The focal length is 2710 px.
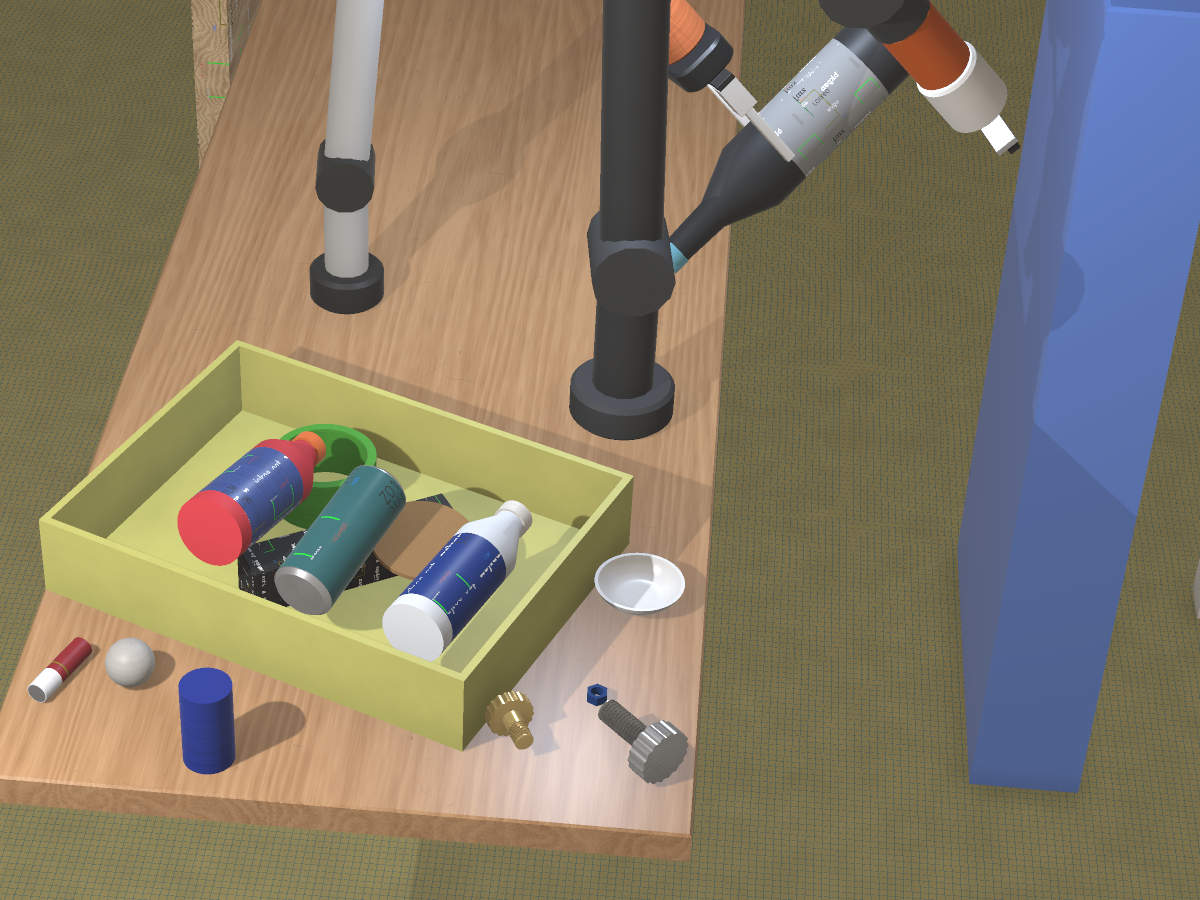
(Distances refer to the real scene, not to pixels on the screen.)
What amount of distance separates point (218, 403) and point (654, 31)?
53.0 centimetres

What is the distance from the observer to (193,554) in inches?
87.80

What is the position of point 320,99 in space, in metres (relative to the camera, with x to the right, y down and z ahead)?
(-0.304, -0.381, 2.949)

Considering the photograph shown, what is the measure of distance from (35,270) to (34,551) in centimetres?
70.3

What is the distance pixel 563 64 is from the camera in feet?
9.959

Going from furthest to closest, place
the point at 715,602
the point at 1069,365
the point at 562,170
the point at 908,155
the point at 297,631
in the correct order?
1. the point at 908,155
2. the point at 715,602
3. the point at 1069,365
4. the point at 562,170
5. the point at 297,631

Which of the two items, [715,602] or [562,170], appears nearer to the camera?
[562,170]

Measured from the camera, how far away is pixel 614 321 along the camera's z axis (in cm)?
242.7

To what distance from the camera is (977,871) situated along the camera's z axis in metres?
3.338

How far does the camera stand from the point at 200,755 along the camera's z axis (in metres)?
2.102

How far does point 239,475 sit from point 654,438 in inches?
17.00

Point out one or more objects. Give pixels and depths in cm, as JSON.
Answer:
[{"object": "cylinder", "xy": [207, 720], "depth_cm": 208.0}, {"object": "bolt", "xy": [646, 742], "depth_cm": 210.4}]

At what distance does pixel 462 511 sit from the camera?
2385 mm

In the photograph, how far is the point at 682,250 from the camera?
2.563 metres

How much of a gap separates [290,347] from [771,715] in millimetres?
1185

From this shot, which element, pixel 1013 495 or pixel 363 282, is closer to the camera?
pixel 363 282

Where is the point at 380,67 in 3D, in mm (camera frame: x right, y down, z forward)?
(-244, -425, 3011)

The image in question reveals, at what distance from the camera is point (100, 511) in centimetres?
230.9
